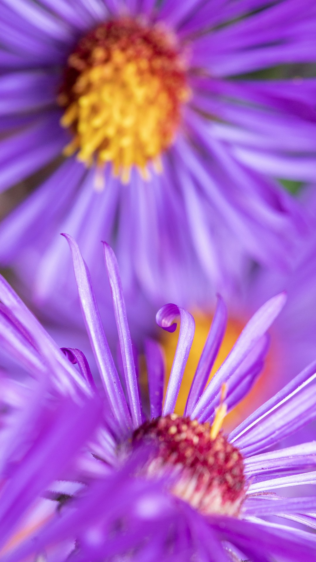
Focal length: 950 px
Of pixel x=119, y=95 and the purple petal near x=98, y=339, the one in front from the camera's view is the purple petal near x=98, y=339.
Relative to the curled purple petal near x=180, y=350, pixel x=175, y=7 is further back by 28 millimeters.
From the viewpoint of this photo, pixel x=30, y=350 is 65 millimeters away.
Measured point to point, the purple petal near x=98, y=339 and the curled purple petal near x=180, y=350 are 7 millimeters apart.
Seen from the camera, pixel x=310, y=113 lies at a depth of 91 millimeters.
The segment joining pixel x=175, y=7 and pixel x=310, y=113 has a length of 20 millimeters.
